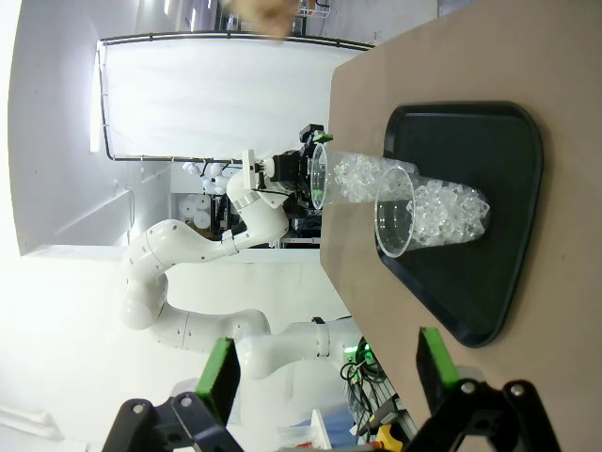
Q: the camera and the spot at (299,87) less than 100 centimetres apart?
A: nope
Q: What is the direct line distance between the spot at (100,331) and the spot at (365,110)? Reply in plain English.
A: approx 196.3 centimetres
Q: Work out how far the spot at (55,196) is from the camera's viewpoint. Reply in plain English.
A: Somewhere near 227.4 centimetres.
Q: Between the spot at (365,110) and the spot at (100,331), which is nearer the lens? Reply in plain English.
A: The spot at (365,110).
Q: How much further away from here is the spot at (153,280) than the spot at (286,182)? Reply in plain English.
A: Just about 13.5 centimetres.
